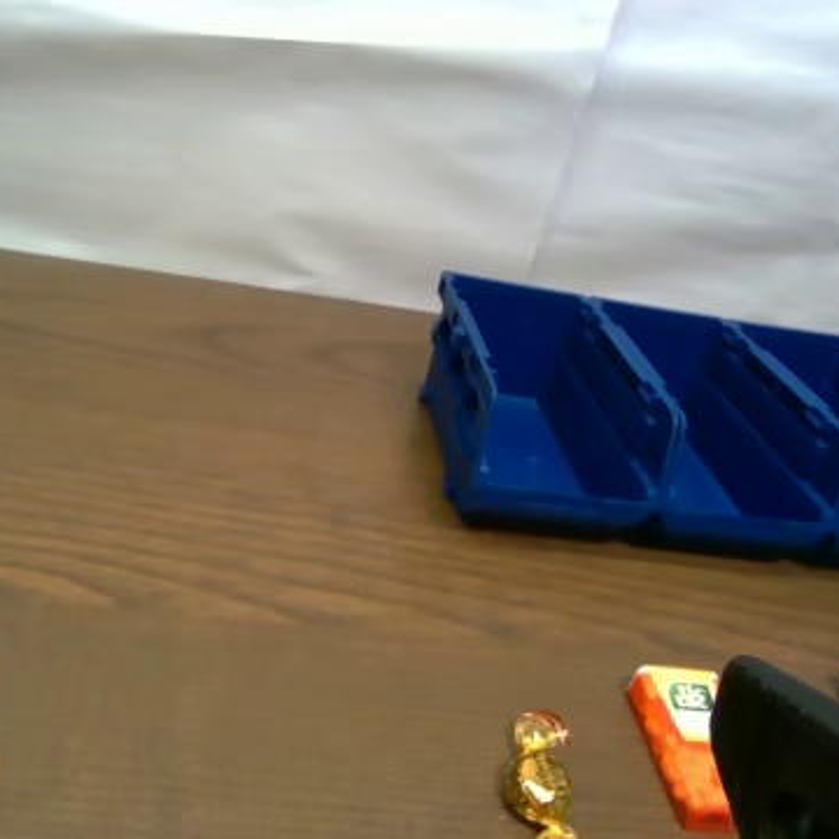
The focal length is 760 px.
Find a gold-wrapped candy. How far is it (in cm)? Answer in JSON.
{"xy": [539, 788], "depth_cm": 26.0}
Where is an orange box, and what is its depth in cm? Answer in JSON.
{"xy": [672, 691], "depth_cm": 31.0}
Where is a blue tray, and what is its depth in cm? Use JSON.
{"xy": [672, 427], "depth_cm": 36.9}
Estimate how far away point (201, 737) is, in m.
0.268
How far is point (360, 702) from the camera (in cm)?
29.3
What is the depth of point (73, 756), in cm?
25.4
